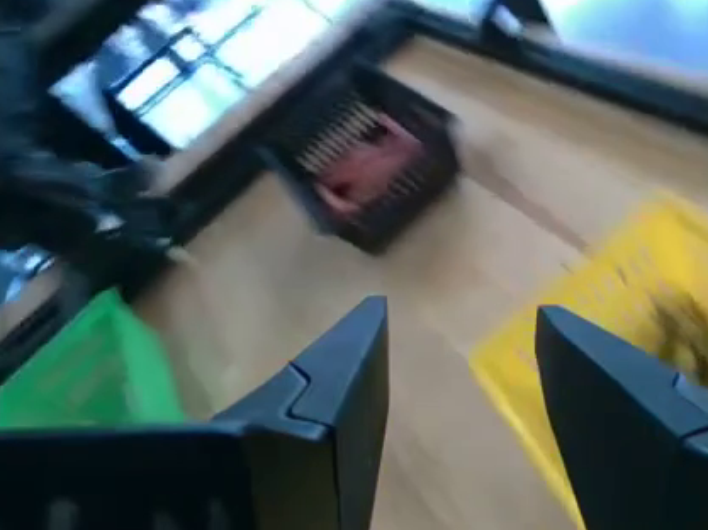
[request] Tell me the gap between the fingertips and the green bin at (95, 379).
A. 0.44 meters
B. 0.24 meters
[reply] A.
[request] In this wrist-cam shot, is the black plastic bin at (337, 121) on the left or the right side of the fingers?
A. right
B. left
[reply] B.
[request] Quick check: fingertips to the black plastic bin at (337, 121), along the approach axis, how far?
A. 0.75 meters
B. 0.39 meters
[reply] B.
